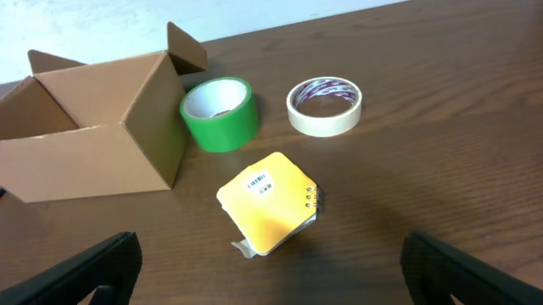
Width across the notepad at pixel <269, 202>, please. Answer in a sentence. It's about 0.081m across.
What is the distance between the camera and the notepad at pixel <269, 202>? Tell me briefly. 0.249m or so.
